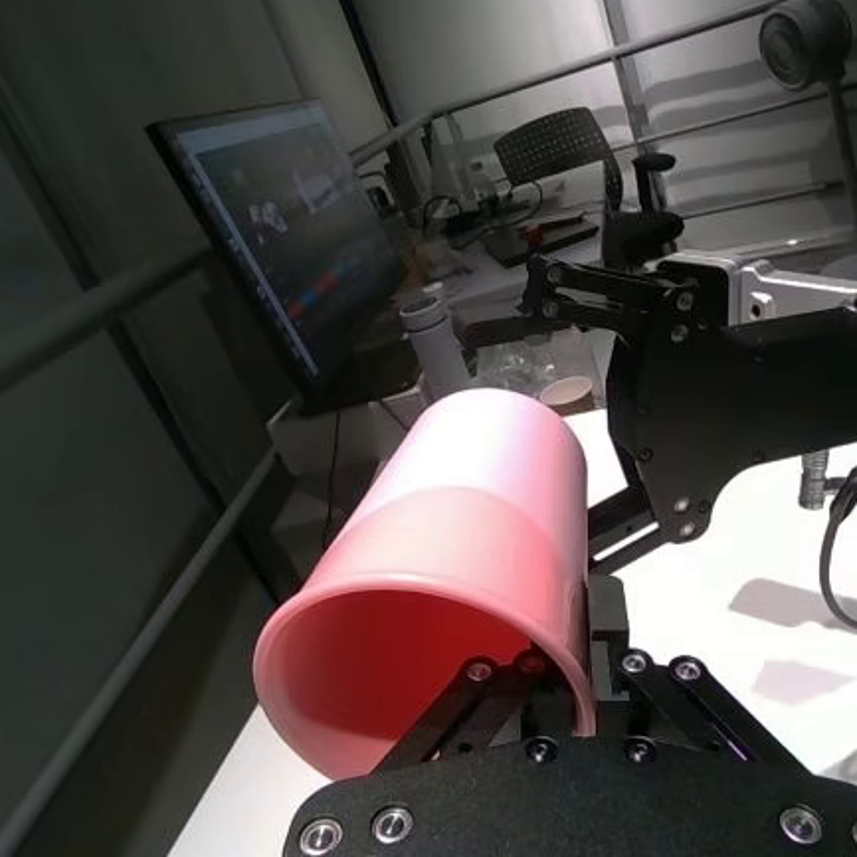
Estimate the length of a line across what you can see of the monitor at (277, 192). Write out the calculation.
Actual span ≈ 35.8 cm
Edge pixels: (231, 113), (360, 335)
Span in pixels = sqrt((360 - 231)^2 + (335 - 113)^2) = 257 px
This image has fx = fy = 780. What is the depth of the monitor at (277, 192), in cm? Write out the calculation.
Distance from the camera = focal length * actual span / span in pixels = 780 * 35.8 / 257 = 108.7 cm
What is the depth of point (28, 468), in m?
1.015
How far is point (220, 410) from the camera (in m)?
1.479
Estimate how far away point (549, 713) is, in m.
0.138
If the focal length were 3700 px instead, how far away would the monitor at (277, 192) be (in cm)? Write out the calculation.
Distance from the camera = focal length * actual span / span in pixels = 3700 * 35.8 / 257 = 515.4 cm
